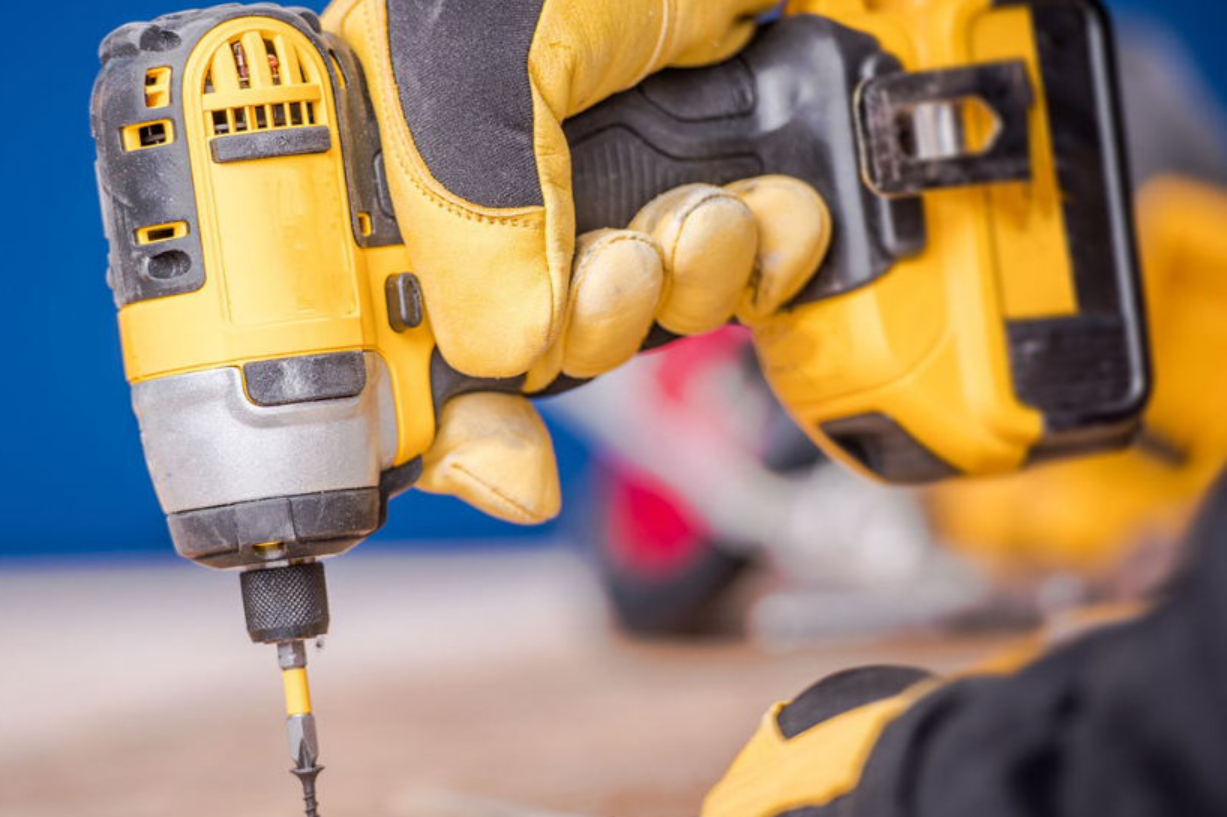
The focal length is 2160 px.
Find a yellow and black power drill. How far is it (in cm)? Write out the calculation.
Location: (810, 95)
Endpoints: (120, 318), (1121, 195)
Apparent size = sqrt((1121 - 120)^2 + (318 - 195)^2) = 1009 px
Physical size: about 22.0 cm
Depth = focal length * physical size / apparent size = 2160 * 22.0 / 1009 = 47.1 cm
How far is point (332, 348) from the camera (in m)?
0.425
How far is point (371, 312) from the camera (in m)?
0.435
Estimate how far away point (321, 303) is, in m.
0.424
